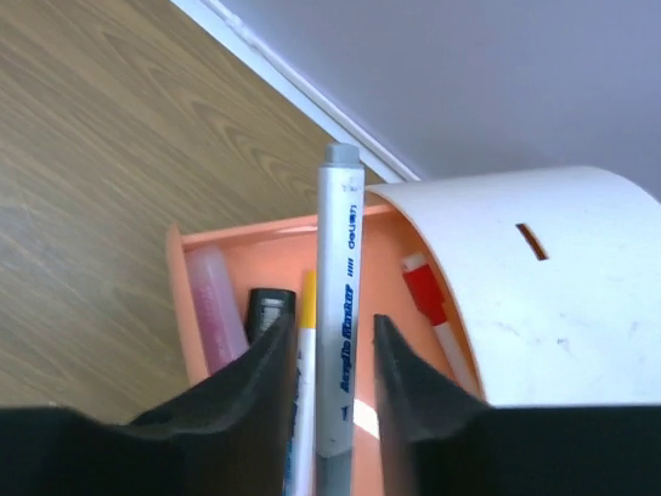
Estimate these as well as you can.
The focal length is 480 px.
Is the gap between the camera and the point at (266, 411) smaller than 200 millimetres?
yes
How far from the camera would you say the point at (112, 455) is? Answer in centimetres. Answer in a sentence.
In camera coordinates, the point at (112, 455) has a depth of 4.2 centimetres.
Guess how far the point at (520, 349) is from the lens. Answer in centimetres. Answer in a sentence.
The point at (520, 349) is at a depth of 19.8 centimetres.
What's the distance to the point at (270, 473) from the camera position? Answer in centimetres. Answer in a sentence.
The point at (270, 473) appears at a camera distance of 9.5 centimetres.
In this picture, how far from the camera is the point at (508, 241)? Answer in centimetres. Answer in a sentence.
Looking through the camera, the point at (508, 241) is about 22.3 centimetres away.
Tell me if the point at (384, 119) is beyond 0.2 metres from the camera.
yes
